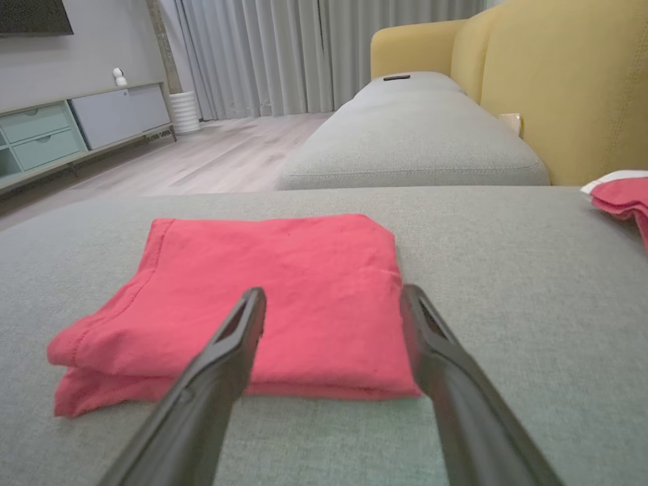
the point at (385,71) depth from viewpoint:
2707 millimeters
the point at (294,48) to the point at (11,462) straight line:
4000 millimeters
the point at (294,48) z-depth:
3563 millimeters
the point at (312,319) z distance from camera:
192 millimeters
depth separation the point at (11,462) to the point at (127,132):
2352 millimeters
camera depth of the point at (573,46):
611 millimeters
range the point at (127,132) to the point at (573,46):
2750 millimeters
